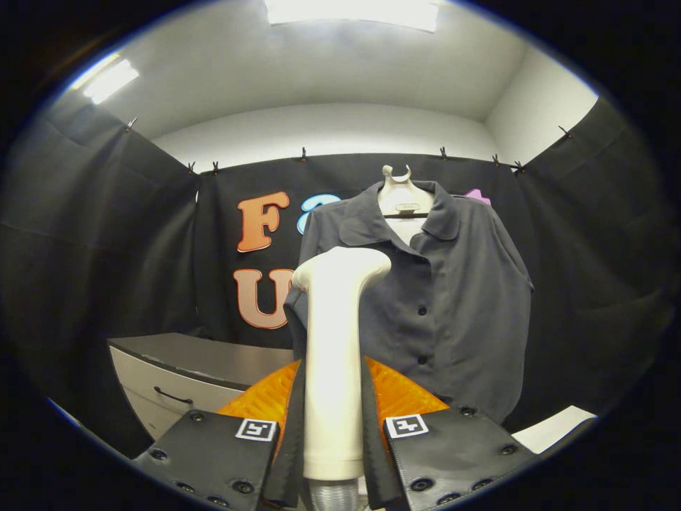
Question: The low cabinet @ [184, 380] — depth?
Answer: Roughly 13.0 inches.

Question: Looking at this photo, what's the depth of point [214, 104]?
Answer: Looks like 65.2 inches.

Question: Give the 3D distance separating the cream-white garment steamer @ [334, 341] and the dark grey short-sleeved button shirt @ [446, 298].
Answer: Around 11.9 inches, point to point.

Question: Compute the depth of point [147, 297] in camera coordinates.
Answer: The depth is 28.3 inches.

